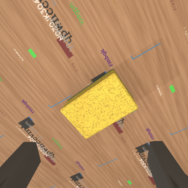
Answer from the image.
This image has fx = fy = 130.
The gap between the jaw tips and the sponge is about 0.080 meters.
